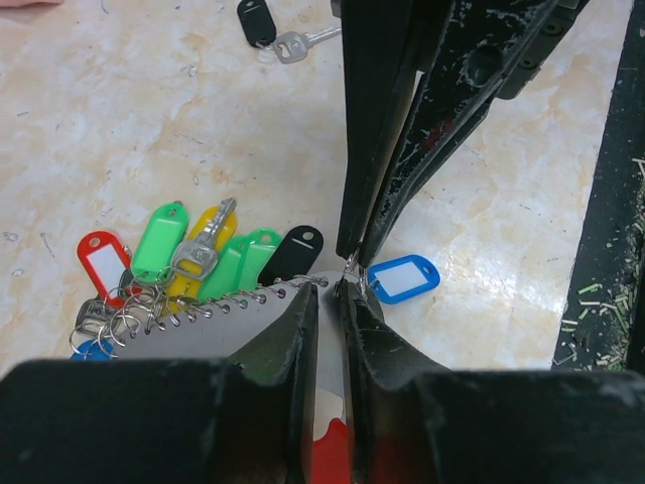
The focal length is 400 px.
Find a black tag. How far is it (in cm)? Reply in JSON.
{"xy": [294, 256], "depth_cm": 21.3}
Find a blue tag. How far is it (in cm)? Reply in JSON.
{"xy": [399, 279], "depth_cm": 20.6}
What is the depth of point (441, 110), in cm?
10.2
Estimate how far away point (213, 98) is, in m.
0.261
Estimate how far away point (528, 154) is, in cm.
23.3
